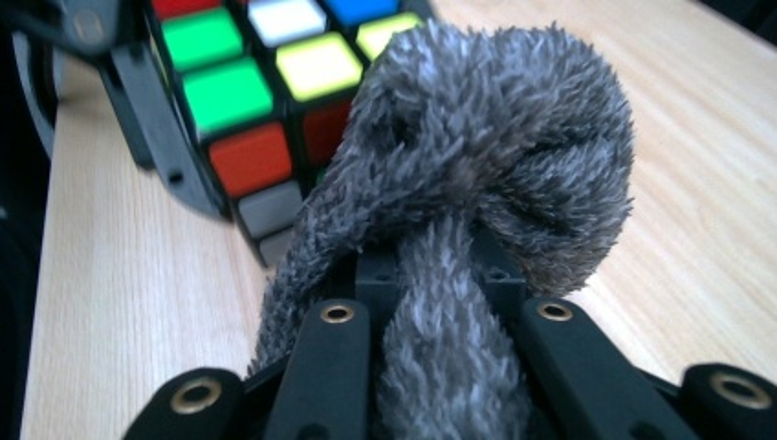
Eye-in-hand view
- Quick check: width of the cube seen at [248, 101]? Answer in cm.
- 1.5 centimeters
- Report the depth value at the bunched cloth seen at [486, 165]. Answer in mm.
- 72 millimeters
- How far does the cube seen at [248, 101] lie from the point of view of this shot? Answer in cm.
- 7.7 centimeters
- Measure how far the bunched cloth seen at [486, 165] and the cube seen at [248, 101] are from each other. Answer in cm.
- 4.7 centimeters
